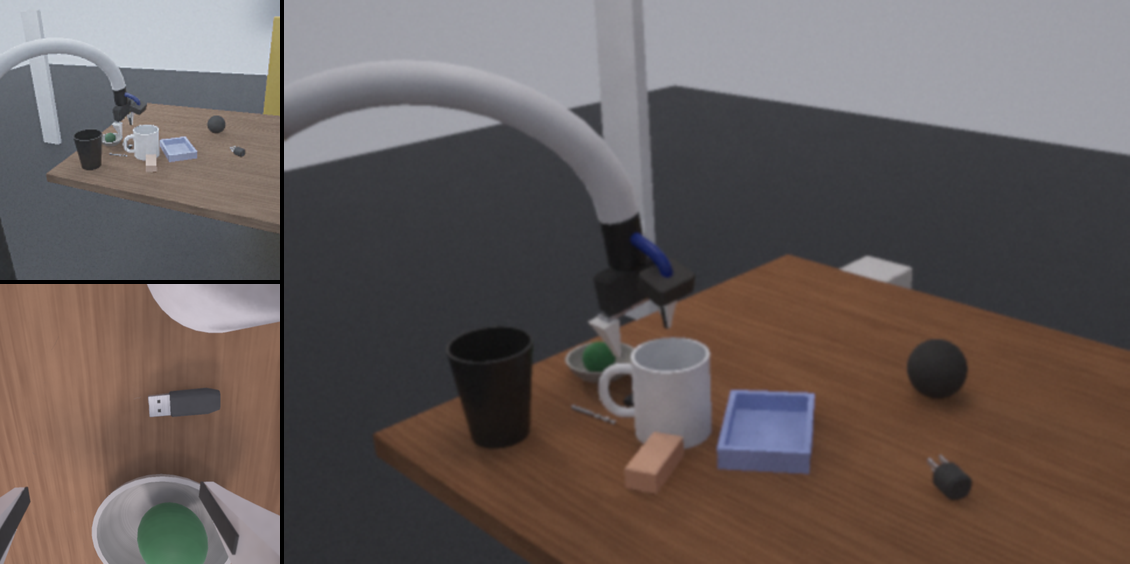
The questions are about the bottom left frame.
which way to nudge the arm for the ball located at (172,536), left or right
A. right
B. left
A. right
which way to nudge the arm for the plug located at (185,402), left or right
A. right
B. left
A. right
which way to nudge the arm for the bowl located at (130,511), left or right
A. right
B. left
A. right
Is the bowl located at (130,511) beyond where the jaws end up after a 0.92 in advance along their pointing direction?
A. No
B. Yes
B. Yes
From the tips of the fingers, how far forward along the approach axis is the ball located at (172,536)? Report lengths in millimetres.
10 mm
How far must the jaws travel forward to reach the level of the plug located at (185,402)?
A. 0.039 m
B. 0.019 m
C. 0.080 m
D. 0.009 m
A. 0.039 m
